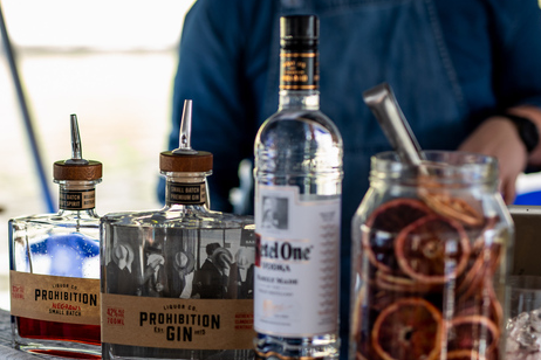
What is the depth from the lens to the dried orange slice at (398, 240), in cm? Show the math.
Edges: (411, 199), (411, 278)
True size across the view ≈ 6.2 cm
Size in pixels = 278 - 199 = 79 px
Focal length ≈ 900 px
Depth = focal length × true size / size in pixels = 900 × 6.2 / 79 = 70.6 cm
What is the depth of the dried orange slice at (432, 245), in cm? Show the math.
Edges: (394, 249), (470, 249)
True size across the view ≈ 5.7 cm
Size in pixels = 470 - 394 = 76 px
Depth = focal length × true size / size in pixels = 900 × 5.7 / 76 = 67.5 cm
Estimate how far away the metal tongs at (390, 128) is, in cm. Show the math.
Edges: (374, 86), (415, 165)
True size across the view ≈ 7.2 cm
Size in pixels = √((415 - 374)² + (165 - 86)²) = 89 px
Depth = focal length × true size / size in pixels = 900 × 7.2 / 89 = 72.8 cm
